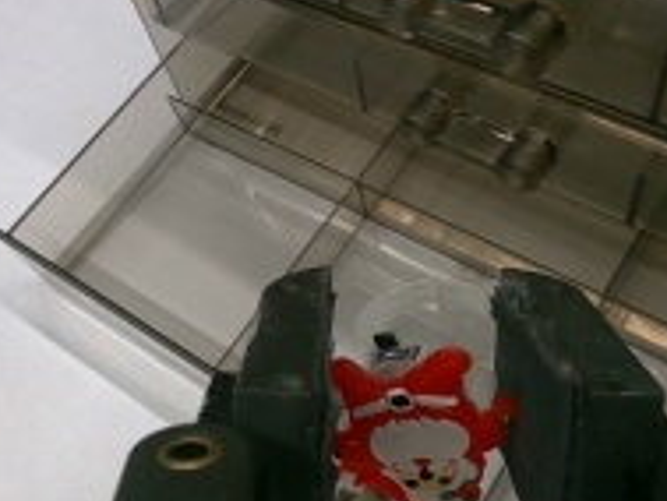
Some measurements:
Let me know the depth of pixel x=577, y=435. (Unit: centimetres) Roughly 7.2 cm from the viewpoint.
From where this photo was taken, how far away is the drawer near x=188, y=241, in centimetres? Around 23.4 cm.
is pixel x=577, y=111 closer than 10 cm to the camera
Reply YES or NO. NO
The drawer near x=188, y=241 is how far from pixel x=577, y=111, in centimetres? roughly 12.6 cm
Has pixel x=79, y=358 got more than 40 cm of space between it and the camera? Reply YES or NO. NO
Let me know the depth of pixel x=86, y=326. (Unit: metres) Close to 0.225 m.
